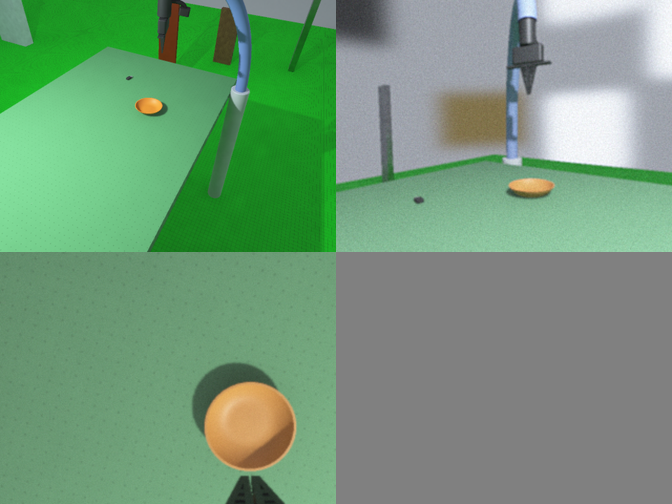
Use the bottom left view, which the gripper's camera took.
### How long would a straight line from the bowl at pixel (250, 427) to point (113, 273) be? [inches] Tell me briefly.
About 10.7 in, straight-line.

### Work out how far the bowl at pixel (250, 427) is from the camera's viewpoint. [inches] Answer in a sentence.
I'd estimate 15.9 in.

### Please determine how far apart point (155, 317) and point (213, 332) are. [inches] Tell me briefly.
approx 3.1 in

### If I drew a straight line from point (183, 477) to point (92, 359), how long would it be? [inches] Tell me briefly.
About 8.1 in, straight-line.

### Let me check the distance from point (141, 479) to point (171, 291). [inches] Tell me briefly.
About 10.4 in.

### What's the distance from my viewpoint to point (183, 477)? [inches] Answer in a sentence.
Point (183, 477) sits about 17.2 in away.

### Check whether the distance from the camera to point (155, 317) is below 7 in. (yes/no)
No

